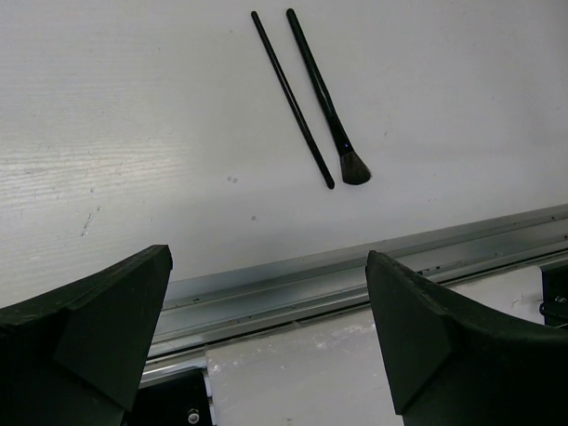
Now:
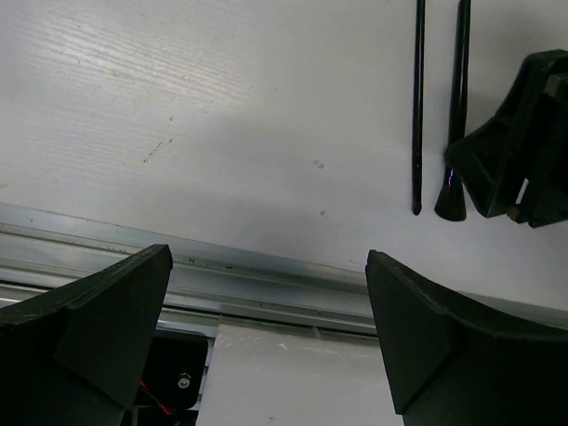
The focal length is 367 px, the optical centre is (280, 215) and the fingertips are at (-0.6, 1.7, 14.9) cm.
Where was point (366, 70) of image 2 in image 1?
[239, 90]
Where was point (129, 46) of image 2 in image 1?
[32, 144]
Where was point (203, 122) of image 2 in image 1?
[120, 183]
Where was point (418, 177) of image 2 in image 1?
[319, 157]
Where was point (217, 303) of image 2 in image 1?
[198, 336]
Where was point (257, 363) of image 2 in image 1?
[253, 373]
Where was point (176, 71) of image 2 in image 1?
[80, 150]
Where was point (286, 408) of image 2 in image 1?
[298, 404]
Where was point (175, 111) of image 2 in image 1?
[92, 183]
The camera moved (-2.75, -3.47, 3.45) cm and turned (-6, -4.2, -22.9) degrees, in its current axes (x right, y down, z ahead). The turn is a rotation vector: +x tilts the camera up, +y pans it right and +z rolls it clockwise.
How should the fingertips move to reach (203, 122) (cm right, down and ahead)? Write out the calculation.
In image 1: (120, 183)
Lens distortion: small
Without the rotation = (120, 183) rotated by (6, 4.2, 22.9) degrees = (179, 91)
Disparity in y = 91 − 122 = -31 px
Pixels from centre = 91 − 215 = -124 px
Depth = (focal length × move down − pixels from centre × move ahead) / disparity = (367 × (-3.47) − (-124) × 3.45) / (-31) = (-1273.49 − (-427.8)) / (-31) = -845.69 / (-31) = 27.3 cm
Right of the camera = (x − centre x) × depth / focal length = (203 − 280) × 27.3 / 367 = -5.7 cm
Down from the camera = (y − centre y) × depth / focal length = (122 − 215) × 27.3 / 367 = -6.9 cm
Offset = (right, down, depth) − fingertips = (-5.7, -6.9, 27.3) − (-0.6, 1.7, 14.9) = (-5.1, -8.6, 12.4) cm
Between the fingers? no
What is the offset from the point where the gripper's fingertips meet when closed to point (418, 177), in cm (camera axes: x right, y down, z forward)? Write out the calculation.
In image 1: (319, 157)
Lens distortion: small
Without the rotation = (319, 157) rotated by (6, 4.2, 22.9) degrees = (375, 143)
Disparity in x = 375 − 418 = -43 px
Pixels from centre = 375 − 280 = 95 px
Depth = (focal length × move right − pixels from centre × move ahead) / disparity = (367 × (-2.75) − 95 × 3.45) / (-43) = (-1009.25 − 327.75) / (-43) = -1337 / (-43) = 31.1 cm
Right of the camera = (x − centre x) × depth / focal length = (418 − 280) × 31.1 / 367 = 11.7 cm
Down from the camera = (y − centre y) × depth / focal length = (177 − 215) × 31.1 / 367 = -3.2 cm
Offset = (right, down, depth) − fingertips = (11.7, -3.2, 31.1) − (-0.6, 1.7, 14.9) = (12.3, -4.9, 16.2) cm
Between the fingers? no
